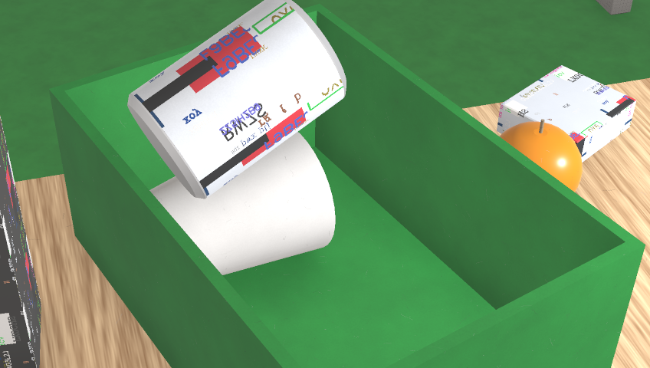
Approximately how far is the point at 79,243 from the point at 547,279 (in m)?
0.31

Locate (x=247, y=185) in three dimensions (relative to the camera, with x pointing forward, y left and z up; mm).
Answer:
(628, 47, -1)

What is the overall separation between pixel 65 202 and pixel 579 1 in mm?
2171

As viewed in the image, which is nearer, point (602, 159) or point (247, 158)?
point (247, 158)

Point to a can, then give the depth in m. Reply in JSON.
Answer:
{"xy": [239, 95], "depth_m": 0.570}

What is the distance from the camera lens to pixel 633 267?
538 millimetres

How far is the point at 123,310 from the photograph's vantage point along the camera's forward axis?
0.66 meters

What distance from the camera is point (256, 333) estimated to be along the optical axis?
47.9cm

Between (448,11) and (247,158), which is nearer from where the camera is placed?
(247,158)

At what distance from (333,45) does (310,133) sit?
0.290 ft

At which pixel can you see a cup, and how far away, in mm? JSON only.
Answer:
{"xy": [258, 210], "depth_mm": 626}

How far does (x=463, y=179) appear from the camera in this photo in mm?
637

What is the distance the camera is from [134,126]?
0.68m

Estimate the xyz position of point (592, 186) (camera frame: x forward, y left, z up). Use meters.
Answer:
(0.761, -0.196, -0.002)

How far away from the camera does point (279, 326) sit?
0.64 m

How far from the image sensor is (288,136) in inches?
23.68

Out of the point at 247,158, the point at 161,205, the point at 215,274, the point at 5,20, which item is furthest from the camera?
the point at 5,20

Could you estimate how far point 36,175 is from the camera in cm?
207.5

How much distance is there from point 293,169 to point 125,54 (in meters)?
1.88
